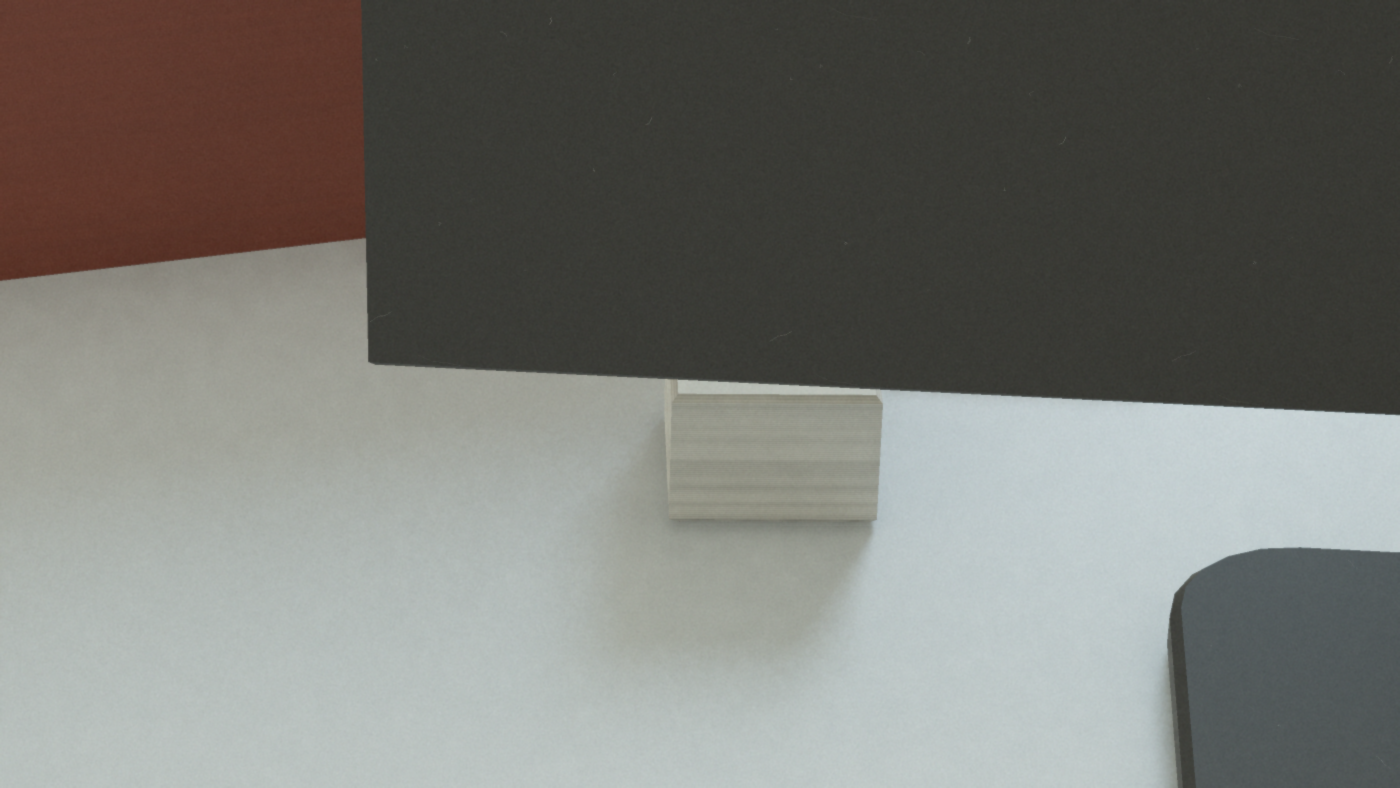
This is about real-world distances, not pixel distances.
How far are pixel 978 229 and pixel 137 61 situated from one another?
0.891 ft

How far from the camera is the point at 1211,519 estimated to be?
798 mm

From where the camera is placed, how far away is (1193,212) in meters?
0.640

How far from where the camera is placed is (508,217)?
25.48 inches

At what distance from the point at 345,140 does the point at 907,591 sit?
0.184 meters

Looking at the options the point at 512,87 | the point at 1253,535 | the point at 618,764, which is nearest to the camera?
the point at 512,87

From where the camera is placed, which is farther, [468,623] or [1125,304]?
[468,623]

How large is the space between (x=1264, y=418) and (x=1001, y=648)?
4.19 inches

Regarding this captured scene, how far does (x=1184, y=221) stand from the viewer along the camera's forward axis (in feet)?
2.102

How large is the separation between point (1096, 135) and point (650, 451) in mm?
202

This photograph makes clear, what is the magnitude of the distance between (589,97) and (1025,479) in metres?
0.203

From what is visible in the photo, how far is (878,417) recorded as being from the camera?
78.1 centimetres

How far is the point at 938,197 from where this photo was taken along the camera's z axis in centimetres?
64.1

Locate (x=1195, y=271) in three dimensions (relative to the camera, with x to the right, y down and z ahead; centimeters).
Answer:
(7.9, -2.0, 64.5)

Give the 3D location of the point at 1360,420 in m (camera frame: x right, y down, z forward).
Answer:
(0.136, 0.005, 0.833)

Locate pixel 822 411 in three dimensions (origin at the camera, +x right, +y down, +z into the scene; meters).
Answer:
(0.024, 0.003, 0.780)

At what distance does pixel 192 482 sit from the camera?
2.628ft

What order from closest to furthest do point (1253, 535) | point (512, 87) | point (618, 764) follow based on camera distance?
point (512, 87), point (618, 764), point (1253, 535)

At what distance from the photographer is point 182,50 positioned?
0.858 m

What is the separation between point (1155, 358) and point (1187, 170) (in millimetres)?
34

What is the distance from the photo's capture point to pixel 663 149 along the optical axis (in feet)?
2.099

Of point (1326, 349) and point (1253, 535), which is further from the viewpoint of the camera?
point (1253, 535)
